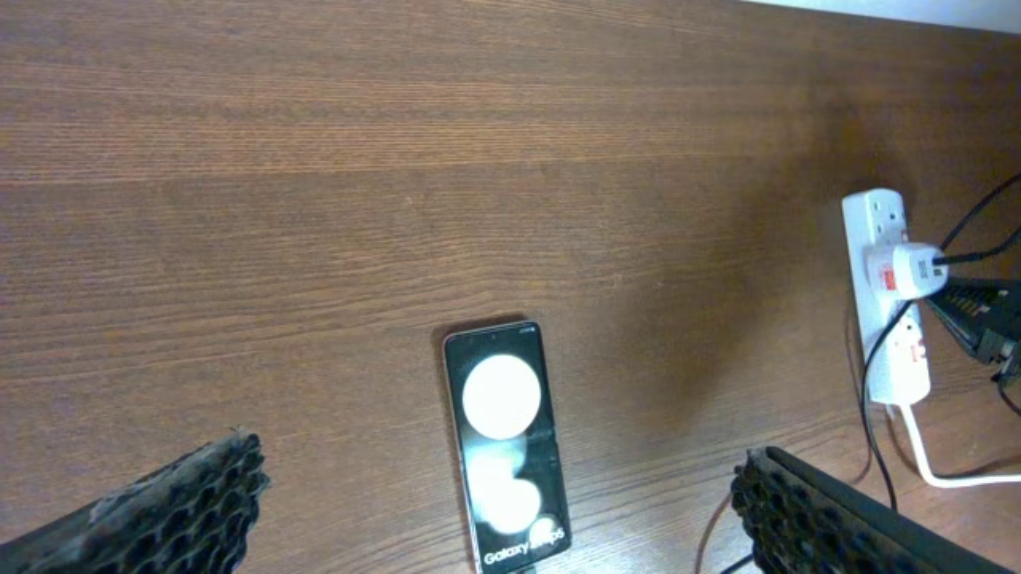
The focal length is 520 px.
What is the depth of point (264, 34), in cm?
31.9
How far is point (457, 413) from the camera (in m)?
0.340
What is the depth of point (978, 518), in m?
0.558
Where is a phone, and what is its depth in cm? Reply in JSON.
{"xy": [501, 405], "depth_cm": 35.1}
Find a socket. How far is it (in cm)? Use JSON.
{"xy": [873, 208], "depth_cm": 49.1}
